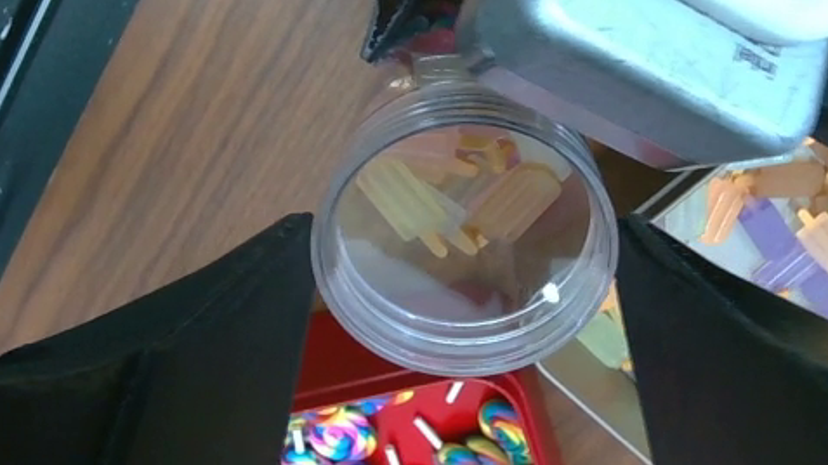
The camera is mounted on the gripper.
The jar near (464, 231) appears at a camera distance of 7.2 inches.
